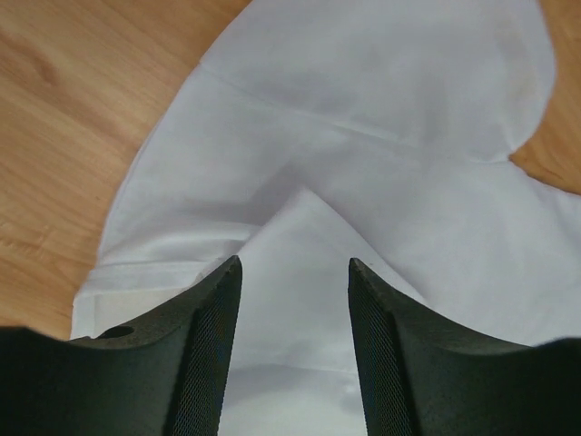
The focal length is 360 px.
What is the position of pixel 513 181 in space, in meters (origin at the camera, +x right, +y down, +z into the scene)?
(0.144, -0.026, 0.233)

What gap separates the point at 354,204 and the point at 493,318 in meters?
0.161

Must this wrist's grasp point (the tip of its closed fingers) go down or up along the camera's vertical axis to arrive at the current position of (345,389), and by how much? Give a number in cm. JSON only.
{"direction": "down", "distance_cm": 11.3}

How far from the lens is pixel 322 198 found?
21.3 cm

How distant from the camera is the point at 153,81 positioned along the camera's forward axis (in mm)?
173

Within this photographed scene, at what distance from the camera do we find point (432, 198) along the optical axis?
22.7 centimetres

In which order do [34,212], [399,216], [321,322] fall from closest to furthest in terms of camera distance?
[34,212] < [399,216] < [321,322]

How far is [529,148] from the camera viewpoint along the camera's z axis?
227 millimetres

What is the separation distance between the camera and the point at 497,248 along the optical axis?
25.2 cm

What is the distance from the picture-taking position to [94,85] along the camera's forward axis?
169 mm

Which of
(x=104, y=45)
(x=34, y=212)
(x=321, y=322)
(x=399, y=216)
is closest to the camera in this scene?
(x=104, y=45)

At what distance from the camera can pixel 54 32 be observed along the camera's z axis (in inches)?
6.23

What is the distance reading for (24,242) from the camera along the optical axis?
0.191 metres

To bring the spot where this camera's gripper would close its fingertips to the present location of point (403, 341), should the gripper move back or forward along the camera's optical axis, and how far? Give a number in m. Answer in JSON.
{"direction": "back", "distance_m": 0.074}

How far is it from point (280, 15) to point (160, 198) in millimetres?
113

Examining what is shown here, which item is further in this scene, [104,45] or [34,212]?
[34,212]

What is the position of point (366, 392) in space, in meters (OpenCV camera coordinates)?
(0.022, 0.055, 0.113)

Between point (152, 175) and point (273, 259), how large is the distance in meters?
0.086

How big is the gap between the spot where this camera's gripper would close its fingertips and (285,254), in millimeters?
74

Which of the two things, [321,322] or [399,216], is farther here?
[321,322]

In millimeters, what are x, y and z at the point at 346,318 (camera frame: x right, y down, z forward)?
(35, 69, 251)

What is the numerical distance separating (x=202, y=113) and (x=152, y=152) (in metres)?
0.033

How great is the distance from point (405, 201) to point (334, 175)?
0.167ft

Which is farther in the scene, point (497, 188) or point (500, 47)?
point (497, 188)

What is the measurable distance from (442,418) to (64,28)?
0.666 ft

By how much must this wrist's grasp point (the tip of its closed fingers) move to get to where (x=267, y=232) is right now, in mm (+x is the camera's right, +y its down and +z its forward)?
(-17, -13, 66)

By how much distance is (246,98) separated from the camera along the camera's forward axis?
18.4 centimetres
